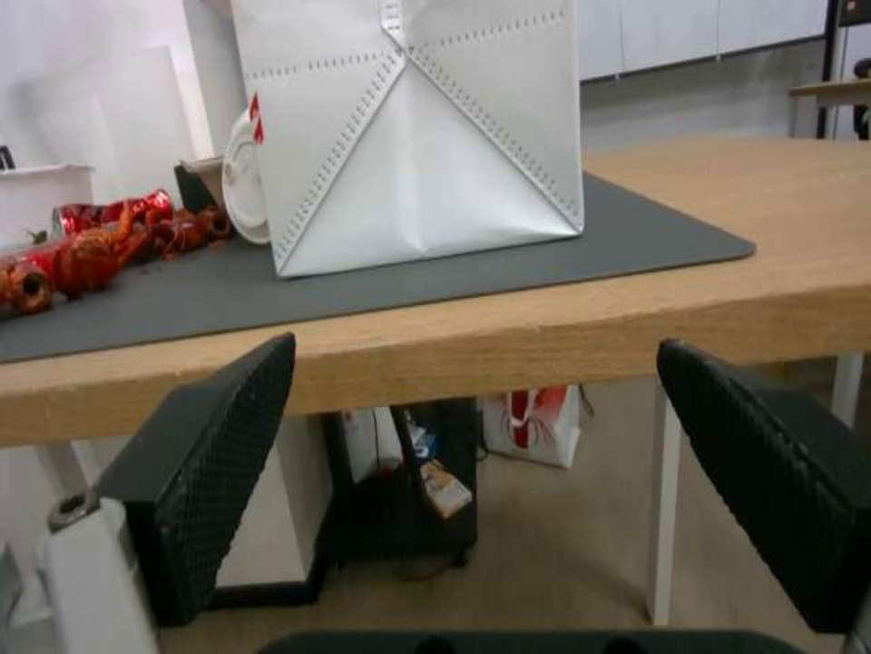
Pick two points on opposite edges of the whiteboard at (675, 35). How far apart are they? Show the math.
Physical size ≈ 48.0 cm
Edges: (622, 35), (717, 35)
Apparent size = 717 - 622 = 95 px
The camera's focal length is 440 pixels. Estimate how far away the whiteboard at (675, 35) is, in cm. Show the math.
Depth = focal length * physical size / apparent size = 440 * 48.0 / 95 = 222.3 cm
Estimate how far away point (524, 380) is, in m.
0.169
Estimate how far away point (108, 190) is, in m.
0.877
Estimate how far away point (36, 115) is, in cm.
85.1
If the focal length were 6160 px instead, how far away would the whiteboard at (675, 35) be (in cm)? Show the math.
Depth = focal length * physical size / apparent size = 6160 * 48.0 / 95 = 3112.4 cm
